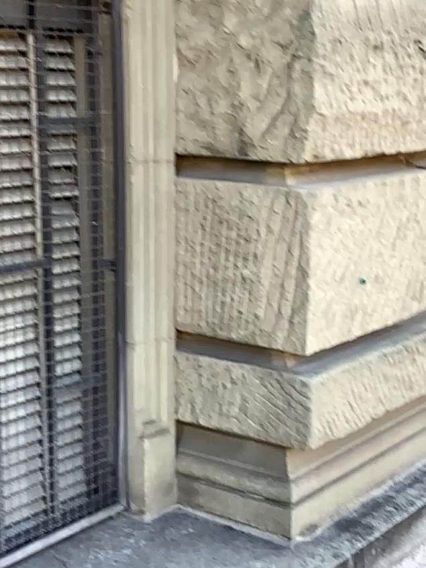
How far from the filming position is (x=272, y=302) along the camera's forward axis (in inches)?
111

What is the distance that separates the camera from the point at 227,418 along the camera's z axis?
296cm

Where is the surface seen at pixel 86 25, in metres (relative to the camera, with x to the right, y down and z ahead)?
(-0.33, -0.67, 2.80)

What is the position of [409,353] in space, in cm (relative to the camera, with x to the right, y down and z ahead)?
(61, 22, 331)

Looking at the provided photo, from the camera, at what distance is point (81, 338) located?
297cm

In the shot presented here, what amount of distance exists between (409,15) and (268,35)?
23.5 inches

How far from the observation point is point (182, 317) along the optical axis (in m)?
3.00

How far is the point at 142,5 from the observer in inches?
110

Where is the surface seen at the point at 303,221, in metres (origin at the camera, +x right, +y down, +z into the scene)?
(0.24, -0.16, 2.80)

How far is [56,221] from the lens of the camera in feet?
9.51

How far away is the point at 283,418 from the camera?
287 cm

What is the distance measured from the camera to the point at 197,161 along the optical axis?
9.45 ft

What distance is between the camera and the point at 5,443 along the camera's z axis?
2.91 meters
